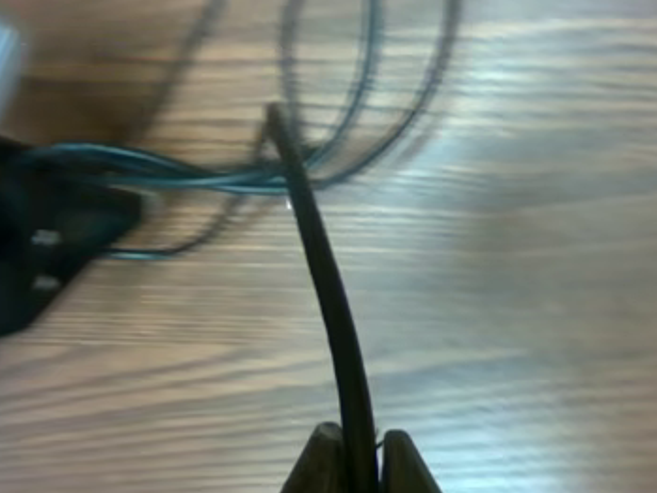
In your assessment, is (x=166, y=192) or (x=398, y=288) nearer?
(x=398, y=288)

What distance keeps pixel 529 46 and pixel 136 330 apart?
0.262m

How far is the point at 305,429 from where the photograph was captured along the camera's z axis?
34.4cm

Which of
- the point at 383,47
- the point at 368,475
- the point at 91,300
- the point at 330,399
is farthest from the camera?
the point at 91,300

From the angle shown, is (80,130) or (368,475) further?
(80,130)

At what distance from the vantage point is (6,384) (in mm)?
387

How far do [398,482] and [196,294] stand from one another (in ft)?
0.936

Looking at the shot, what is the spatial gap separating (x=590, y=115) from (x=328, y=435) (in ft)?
0.814

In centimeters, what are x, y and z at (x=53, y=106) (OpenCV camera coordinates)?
(-15.1, -7.8, 34.8)

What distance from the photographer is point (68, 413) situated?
0.380 meters

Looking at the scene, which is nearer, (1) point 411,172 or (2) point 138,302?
(1) point 411,172

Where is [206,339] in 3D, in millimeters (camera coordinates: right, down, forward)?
(-68, 52, 350)

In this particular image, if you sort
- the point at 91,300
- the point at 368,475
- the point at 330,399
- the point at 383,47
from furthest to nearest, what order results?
1. the point at 91,300
2. the point at 330,399
3. the point at 383,47
4. the point at 368,475

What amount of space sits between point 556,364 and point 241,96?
21.3 cm

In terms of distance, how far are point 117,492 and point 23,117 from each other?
0.227 metres

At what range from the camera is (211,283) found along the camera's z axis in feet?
1.126

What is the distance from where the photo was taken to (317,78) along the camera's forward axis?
1.017ft

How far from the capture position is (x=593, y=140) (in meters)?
0.283

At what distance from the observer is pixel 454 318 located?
31.4cm

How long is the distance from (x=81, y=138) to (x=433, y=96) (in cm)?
19.5

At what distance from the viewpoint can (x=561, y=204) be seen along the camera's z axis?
0.956 ft

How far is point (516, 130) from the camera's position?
11.44 inches

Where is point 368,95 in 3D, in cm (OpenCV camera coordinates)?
(2.0, -7.6, 30.5)
